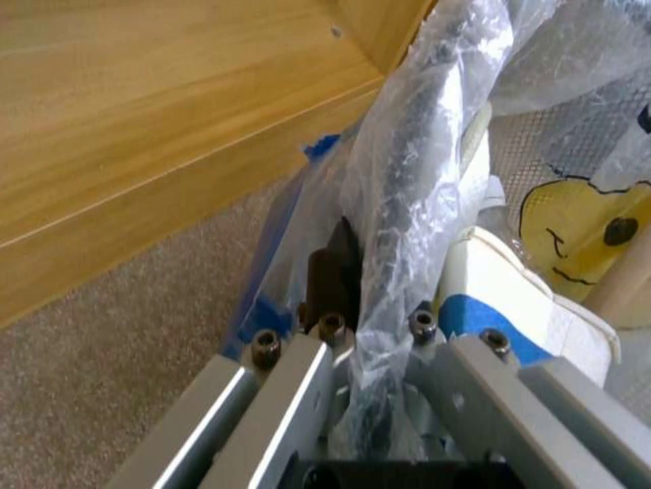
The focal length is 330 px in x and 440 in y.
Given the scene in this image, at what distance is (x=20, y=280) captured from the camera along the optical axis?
0.763ft

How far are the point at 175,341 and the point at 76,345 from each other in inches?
2.96

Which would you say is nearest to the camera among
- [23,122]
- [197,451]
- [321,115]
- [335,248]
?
[197,451]

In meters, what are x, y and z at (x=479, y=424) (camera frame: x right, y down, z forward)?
(0.039, 0.033, 0.082)

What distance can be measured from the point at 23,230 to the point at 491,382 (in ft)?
0.889

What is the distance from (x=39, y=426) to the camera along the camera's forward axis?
0.244 metres

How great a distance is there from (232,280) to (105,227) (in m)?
0.118

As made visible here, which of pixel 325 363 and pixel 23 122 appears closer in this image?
pixel 325 363

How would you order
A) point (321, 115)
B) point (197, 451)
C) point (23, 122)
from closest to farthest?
1. point (197, 451)
2. point (23, 122)
3. point (321, 115)

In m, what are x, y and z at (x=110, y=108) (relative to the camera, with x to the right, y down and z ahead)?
(-0.172, -0.084, 0.265)

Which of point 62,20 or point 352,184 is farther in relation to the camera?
point 62,20

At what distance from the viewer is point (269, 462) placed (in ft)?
0.217

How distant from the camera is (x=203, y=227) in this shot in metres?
0.344

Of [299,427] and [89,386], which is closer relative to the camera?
[299,427]

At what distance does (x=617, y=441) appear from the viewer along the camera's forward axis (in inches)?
2.65

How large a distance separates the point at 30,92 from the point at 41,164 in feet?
0.170

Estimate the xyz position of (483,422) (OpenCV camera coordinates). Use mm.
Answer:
(39, 32, 81)

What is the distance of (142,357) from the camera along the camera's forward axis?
0.284m

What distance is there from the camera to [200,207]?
1.074ft

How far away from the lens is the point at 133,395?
0.895 ft

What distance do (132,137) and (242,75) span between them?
11.6cm

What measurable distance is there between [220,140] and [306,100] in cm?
10.3

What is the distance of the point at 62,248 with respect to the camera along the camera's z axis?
0.239 m
